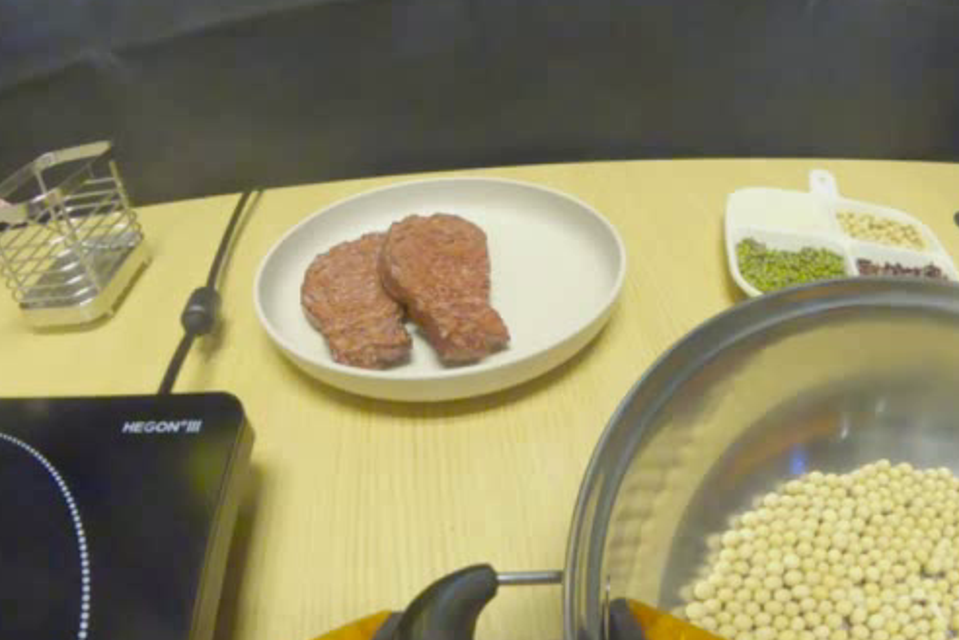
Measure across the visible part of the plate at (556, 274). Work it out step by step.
True size ≈ 22.3 cm
Edge pixels: (254, 289), (620, 289)
Apparent size = 620 − 254 = 366 px
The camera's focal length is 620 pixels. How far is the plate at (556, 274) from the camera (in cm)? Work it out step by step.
Depth = focal length × true size ÷ apparent size = 620 × 22.3 ÷ 366 = 37.8 cm
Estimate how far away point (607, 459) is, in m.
0.167
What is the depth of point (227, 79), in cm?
48.6
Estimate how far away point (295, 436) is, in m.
0.295
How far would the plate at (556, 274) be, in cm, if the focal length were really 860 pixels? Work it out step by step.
Depth = focal length × true size ÷ apparent size = 860 × 22.3 ÷ 366 = 52.4 cm
